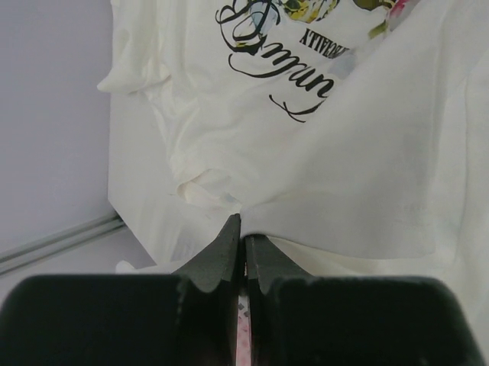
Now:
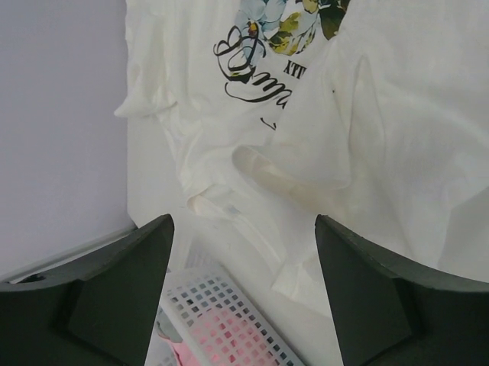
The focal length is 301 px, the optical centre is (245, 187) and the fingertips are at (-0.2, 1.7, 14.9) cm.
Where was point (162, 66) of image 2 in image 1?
[154, 34]
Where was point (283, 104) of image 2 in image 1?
[296, 80]
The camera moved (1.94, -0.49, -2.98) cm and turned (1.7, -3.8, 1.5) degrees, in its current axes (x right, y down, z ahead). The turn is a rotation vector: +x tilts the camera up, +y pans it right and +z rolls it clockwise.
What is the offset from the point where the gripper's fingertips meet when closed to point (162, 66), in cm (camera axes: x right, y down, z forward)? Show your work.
Match in image 1: (154, 34)
Lens distortion: small
Corrected for the turn = (154, 34) rotated by (-1.7, 3.8, -1.5) degrees = (173, 50)
Shift in y = 50 - 66 = -16 px
Pixels from centre = 50 - 187 = -137 px
Depth = (focal length · move down - pixels from centre · move ahead) / shift = (301 · (-0.49) - (-137) · (-2.98)) / (-16) = (-147.49 - 408.26) / (-16) = -555.75 / (-16) = 34.7 cm
Right of the camera ≈ -9.7 cm
Down from the camera ≈ -14.1 cm
From the fingertips = (right, down, depth) - fingertips = (-9.7, -14.1, 34.7) - (-0.2, 1.7, 14.9) = (-9.5, -15.8, 19.8) cm
Between the fingers? no
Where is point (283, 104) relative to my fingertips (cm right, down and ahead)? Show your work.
Match in image 1: (296, 80)
Lens distortion: small
Corrected for the turn = (296, 80) rotated by (-1.7, 3.8, -1.5) degrees = (313, 87)
Shift in x = 313 - 283 = 30 px
Pixels from centre = 313 - 245 = 68 px
Depth = (focal length · move right - pixels from centre · move ahead) / shift = (301 · 1.94 - 68 · (-2.98)) / 30 = (583.94 - (-202.64)) / 30 = 786.58 / 30 = 26.2 cm
Right of the camera = (x - centre x) · depth / focal length = (283 - 245) · 26.2 / 301 = 3.3 cm
Down from the camera = (y - centre y) · depth / focal length = (104 - 187) · 26.2 / 301 = -7.2 cm
From the fingertips = (right, down, depth) - fingertips = (3.3, -7.2, 26.2) - (-0.2, 1.7, 14.9) = (3.5, -8.9, 11.3) cm
Between the fingers? no
